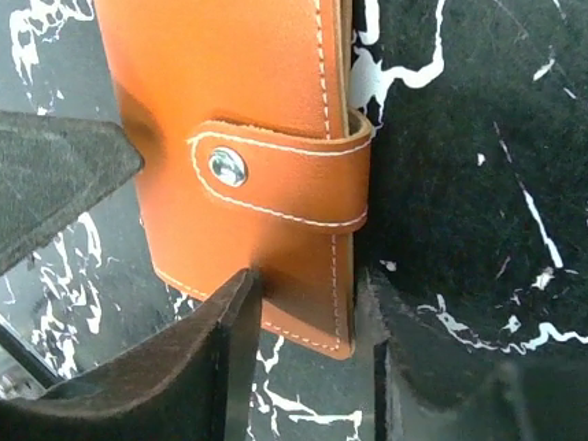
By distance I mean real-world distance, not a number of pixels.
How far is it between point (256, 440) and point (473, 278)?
134mm

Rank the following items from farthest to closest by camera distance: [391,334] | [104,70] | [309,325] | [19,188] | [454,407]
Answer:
[104,70] → [309,325] → [19,188] → [391,334] → [454,407]

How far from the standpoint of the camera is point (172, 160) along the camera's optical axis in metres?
0.15

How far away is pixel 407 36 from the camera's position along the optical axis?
11.6 centimetres

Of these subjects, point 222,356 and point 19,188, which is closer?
point 222,356

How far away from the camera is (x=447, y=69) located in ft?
0.37

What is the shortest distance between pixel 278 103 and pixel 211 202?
0.04 m

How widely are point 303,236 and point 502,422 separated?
10.0cm

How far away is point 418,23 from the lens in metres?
0.11

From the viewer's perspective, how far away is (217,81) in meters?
0.13

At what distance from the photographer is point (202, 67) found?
13.0 centimetres

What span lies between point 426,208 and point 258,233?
4.0 cm

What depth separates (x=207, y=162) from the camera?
0.451ft

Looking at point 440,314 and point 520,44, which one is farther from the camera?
point 440,314

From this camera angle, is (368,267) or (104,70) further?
(104,70)

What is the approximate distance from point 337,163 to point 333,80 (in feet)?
0.06

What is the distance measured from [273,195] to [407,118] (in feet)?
0.11

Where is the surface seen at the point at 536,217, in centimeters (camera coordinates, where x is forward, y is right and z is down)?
(11.4, 4.8, -0.1)

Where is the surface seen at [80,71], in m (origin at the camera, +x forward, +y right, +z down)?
(0.199, -0.070, -0.049)

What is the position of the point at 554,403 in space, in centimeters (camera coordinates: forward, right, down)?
(3.2, 1.4, 1.0)

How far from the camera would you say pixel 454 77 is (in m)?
0.11

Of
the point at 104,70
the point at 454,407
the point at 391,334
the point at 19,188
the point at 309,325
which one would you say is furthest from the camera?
the point at 104,70

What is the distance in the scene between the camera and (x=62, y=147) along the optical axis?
0.13 metres
